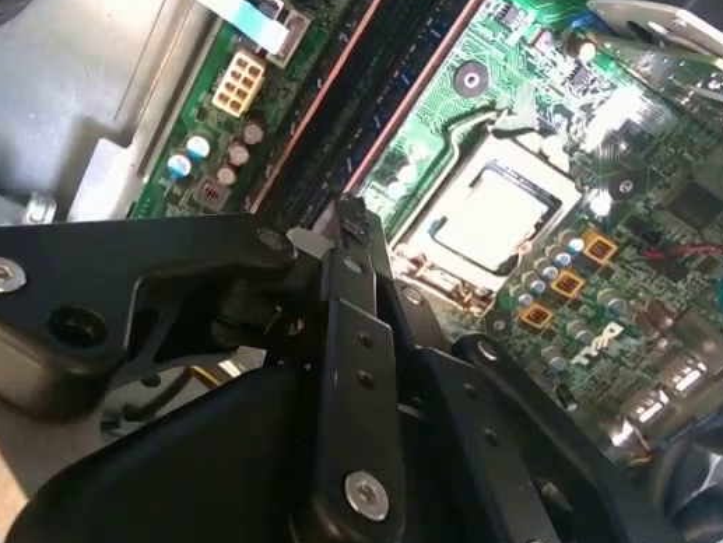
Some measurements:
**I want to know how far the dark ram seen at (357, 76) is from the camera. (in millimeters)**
about 179 mm

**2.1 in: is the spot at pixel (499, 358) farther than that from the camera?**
yep

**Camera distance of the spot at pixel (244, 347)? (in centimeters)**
about 11.0 cm

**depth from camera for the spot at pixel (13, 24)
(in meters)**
about 0.183 m

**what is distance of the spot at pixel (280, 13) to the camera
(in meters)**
about 0.167 m

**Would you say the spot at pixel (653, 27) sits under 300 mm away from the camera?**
yep

